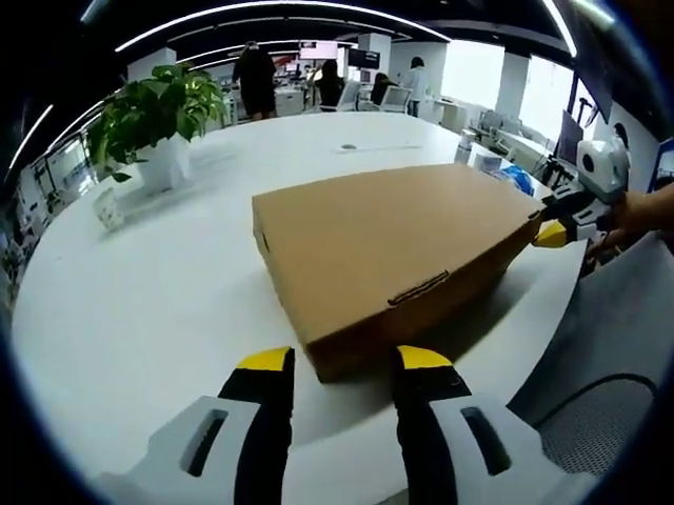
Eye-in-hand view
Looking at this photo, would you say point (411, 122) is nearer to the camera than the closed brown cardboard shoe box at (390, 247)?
no
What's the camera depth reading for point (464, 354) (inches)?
about 7.2 in
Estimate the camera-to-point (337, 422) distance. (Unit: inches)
about 5.5 in
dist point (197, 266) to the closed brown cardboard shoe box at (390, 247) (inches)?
about 9.7 in
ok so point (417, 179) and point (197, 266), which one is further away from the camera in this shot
point (197, 266)
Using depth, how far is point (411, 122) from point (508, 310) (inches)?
about 39.8 in
